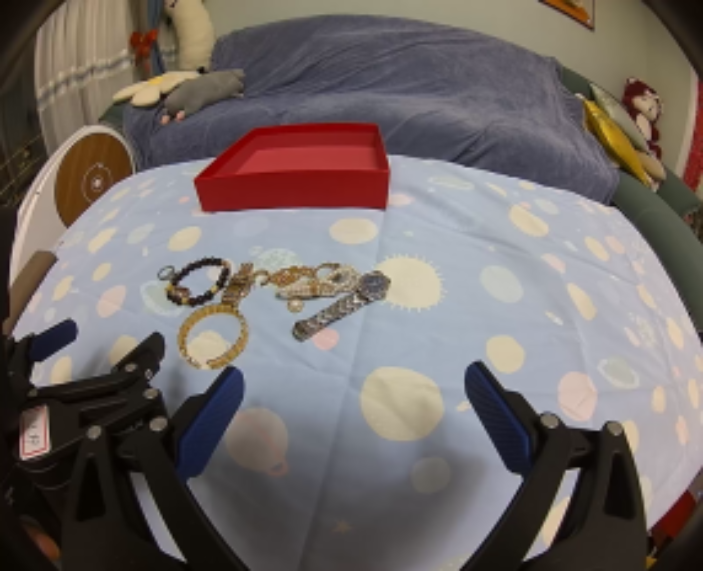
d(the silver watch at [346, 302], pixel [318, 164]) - 28.7 centimetres
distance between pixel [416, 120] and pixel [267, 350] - 86.6 centimetres
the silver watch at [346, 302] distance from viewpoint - 21.1 centimetres
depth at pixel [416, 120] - 75.4 centimetres
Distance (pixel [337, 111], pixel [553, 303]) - 86.4 centimetres
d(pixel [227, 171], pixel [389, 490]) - 43.7 centimetres
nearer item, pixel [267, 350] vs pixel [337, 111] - pixel [267, 350]
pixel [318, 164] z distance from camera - 40.3 centimetres
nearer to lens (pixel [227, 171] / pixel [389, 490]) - pixel [389, 490]
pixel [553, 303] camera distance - 21.1 centimetres
